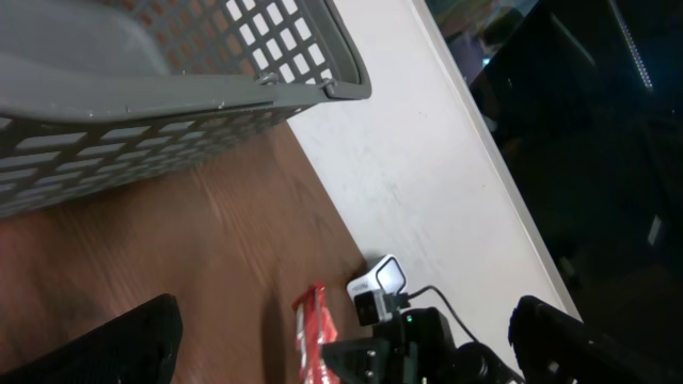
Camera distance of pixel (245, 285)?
The camera is 0.486 metres from pixel (245, 285).
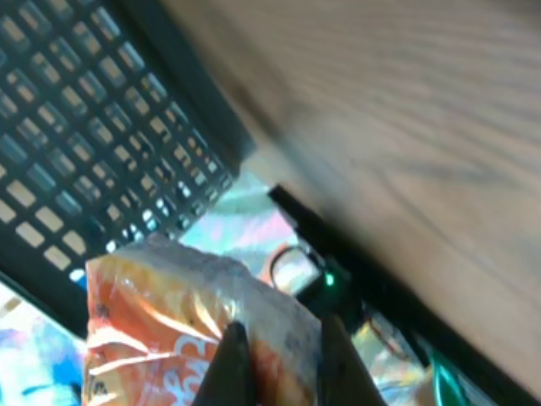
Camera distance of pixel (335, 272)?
The camera is 0.456 metres from pixel (335, 272).
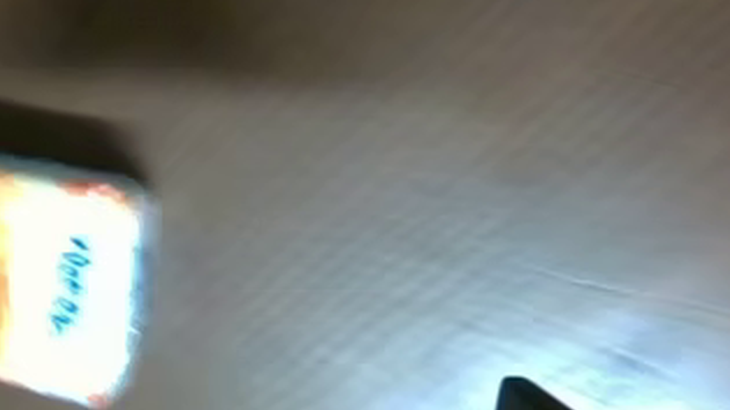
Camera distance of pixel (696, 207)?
The camera is 0.201 metres from pixel (696, 207).
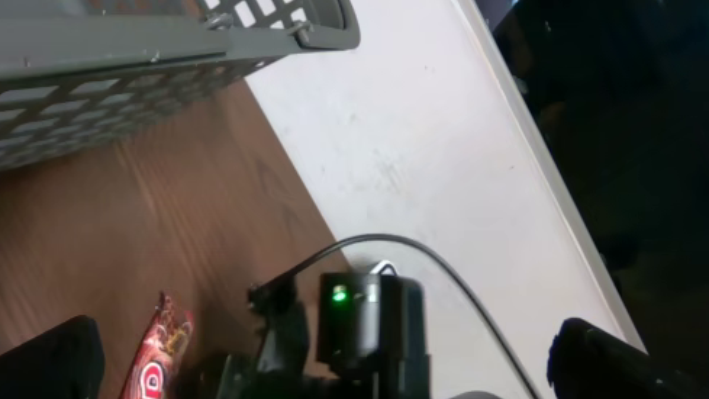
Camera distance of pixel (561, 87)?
The camera is 2.825 metres from pixel (561, 87).
